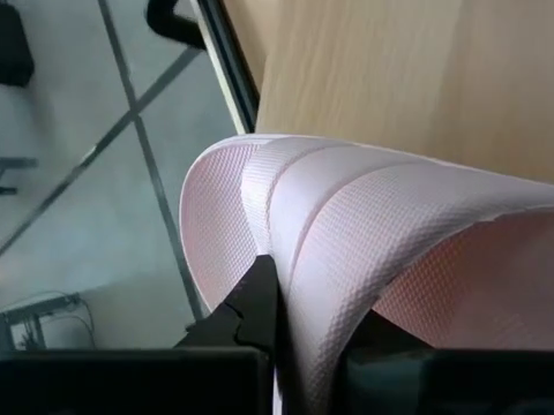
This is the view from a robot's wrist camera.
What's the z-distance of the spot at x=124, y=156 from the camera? Approx. 2.0 m.
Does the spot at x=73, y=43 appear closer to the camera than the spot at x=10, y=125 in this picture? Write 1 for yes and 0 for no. 1
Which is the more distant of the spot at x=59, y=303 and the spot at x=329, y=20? The spot at x=59, y=303.
